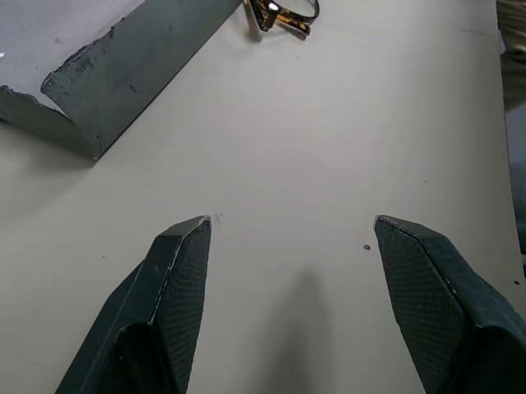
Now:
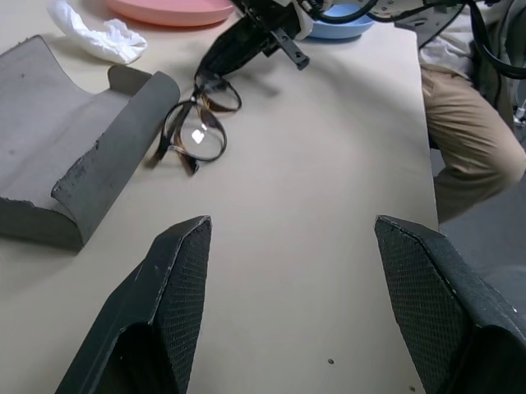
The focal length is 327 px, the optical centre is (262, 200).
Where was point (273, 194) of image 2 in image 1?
[302, 81]
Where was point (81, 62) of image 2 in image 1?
out of view
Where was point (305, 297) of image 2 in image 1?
[346, 190]
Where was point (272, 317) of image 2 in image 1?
[309, 212]
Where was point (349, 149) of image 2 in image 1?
[393, 20]
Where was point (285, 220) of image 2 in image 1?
[318, 108]
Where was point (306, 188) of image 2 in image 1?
[342, 70]
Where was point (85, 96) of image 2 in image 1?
out of view
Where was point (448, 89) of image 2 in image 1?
out of view
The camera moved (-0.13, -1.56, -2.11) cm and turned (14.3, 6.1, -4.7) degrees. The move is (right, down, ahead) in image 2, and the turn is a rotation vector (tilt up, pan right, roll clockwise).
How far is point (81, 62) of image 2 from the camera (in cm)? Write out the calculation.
Match in image 1: out of view, so can't triangulate
Depth ≈ 31.2 cm
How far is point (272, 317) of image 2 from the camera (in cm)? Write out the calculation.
Match in image 1: (309, 212)
Lens distortion: small
Corrected for the turn = (309, 212) rotated by (-14.3, -6.1, 4.7) degrees = (270, 298)
Disparity in y = 298 - 317 = -19 px
Pixels from centre = 298 - 200 = 98 px
Depth = (focal length * move down - pixels from centre * move ahead) / disparity = (327 * (-1.56) - 98 * (-2.11)) / (-19) = (-510.12 - (-206.78)) / (-19) = -303.34 / (-19) = 16.0 cm
